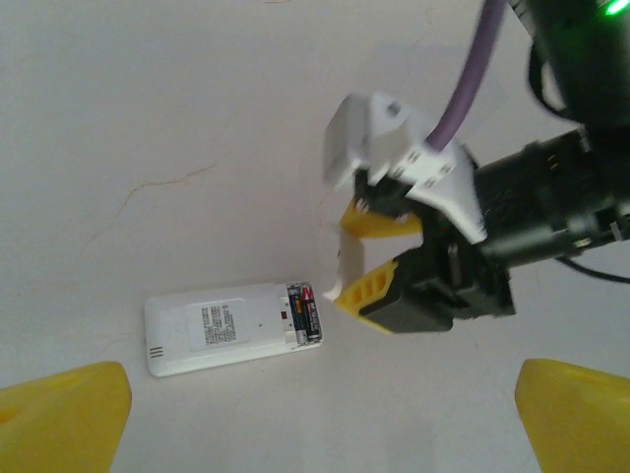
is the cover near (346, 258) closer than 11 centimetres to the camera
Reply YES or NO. NO
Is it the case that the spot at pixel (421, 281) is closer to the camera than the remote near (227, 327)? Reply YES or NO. YES
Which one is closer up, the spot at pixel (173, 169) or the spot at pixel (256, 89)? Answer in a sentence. Depth-wise, of the spot at pixel (173, 169) and the spot at pixel (256, 89), the nearer is the spot at pixel (173, 169).
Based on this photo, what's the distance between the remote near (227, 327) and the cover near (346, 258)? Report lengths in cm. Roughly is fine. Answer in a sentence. Between the remote near (227, 327) and the cover near (346, 258), the distance is 10 centimetres.
